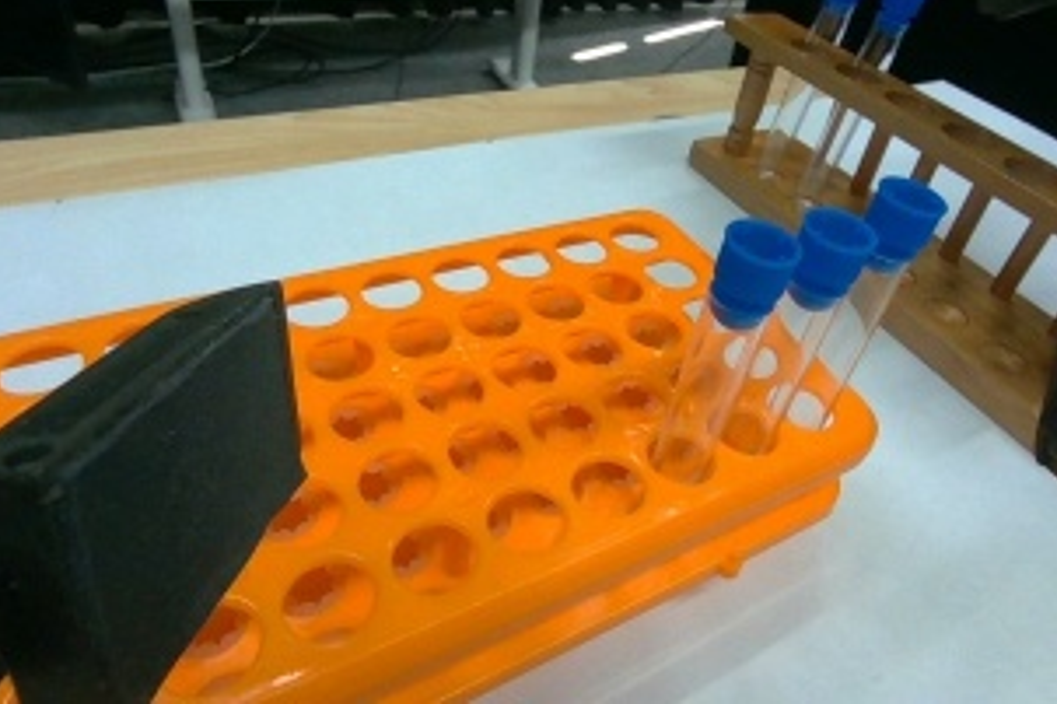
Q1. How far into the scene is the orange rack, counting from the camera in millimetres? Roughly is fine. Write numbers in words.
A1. One hundred seventy millimetres.

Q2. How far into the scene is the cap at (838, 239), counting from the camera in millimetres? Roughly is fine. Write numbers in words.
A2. One hundred sixty-four millimetres.

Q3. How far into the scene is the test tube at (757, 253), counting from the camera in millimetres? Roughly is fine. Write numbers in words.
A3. One hundred sixty millimetres.

